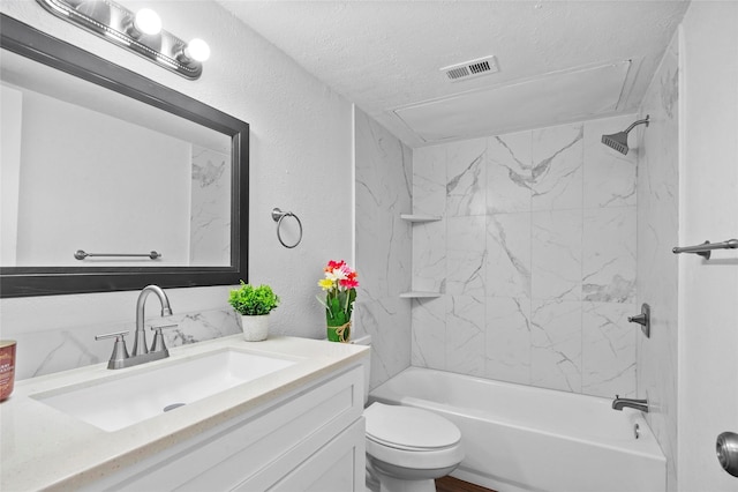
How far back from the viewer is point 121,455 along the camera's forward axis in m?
0.56

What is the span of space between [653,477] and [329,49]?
8.15ft

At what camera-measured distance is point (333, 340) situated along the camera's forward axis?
5.79 ft

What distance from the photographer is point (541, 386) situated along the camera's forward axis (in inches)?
101

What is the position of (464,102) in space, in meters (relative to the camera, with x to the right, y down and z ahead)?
(0.59, -0.88, 2.22)

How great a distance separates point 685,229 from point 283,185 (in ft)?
5.38

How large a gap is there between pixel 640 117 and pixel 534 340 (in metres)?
1.61

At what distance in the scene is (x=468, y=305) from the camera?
2846 millimetres

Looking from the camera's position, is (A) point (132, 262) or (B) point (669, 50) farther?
(B) point (669, 50)

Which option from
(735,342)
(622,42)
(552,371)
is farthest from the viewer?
(552,371)

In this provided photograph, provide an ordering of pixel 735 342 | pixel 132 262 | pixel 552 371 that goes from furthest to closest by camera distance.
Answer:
1. pixel 552 371
2. pixel 132 262
3. pixel 735 342

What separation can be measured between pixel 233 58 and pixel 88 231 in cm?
88

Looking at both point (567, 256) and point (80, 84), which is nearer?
point (80, 84)

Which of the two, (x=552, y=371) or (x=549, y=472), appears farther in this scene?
(x=552, y=371)

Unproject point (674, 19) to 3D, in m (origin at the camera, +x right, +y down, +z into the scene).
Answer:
(1.22, -0.91, 1.45)

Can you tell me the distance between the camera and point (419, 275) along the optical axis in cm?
307

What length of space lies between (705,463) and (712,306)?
47 cm

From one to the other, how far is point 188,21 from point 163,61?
0.74 feet

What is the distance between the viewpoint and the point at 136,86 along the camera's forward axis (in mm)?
1125

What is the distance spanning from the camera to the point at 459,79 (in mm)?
1954

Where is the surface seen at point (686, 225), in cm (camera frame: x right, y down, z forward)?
(118, -7, 134)

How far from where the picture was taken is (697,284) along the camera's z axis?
121 centimetres

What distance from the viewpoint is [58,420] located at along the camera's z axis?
67 cm
